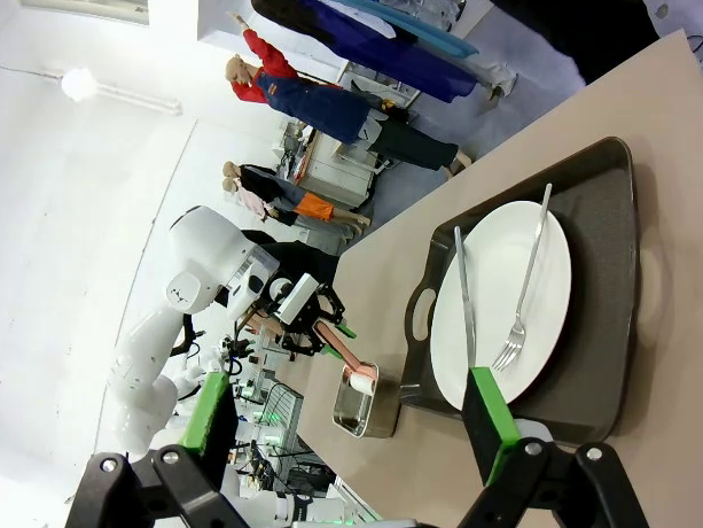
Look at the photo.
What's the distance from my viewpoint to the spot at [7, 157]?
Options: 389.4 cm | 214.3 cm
389.4 cm
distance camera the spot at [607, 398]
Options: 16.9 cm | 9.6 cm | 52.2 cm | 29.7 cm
29.7 cm
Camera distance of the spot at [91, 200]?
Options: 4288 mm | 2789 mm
4288 mm
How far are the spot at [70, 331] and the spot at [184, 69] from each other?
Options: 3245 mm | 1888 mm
3245 mm
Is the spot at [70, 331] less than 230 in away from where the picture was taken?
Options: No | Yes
Yes
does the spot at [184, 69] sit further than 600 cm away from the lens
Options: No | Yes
No
